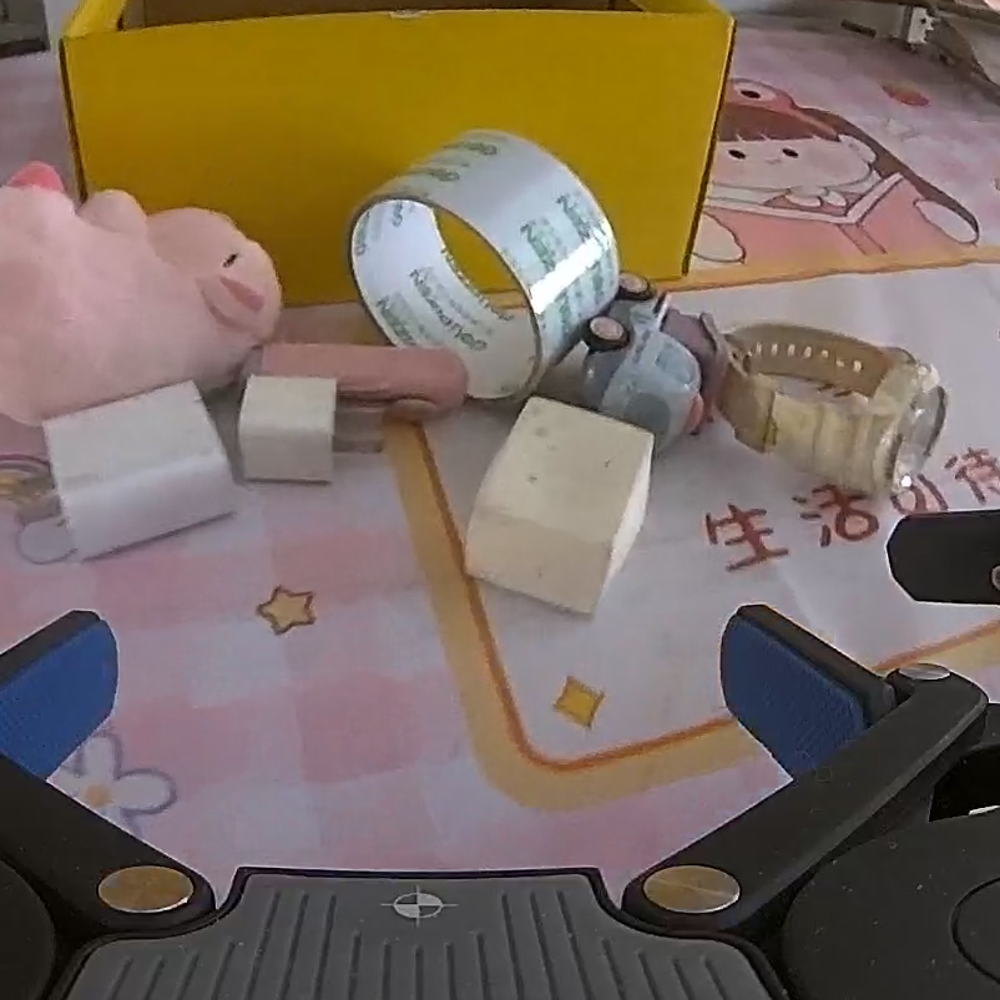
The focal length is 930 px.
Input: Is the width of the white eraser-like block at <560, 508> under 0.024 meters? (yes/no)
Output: No.
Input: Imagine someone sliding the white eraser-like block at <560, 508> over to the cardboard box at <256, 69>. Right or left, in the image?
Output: left
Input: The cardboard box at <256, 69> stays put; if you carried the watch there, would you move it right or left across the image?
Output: left
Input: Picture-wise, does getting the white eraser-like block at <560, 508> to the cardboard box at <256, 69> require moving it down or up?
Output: up
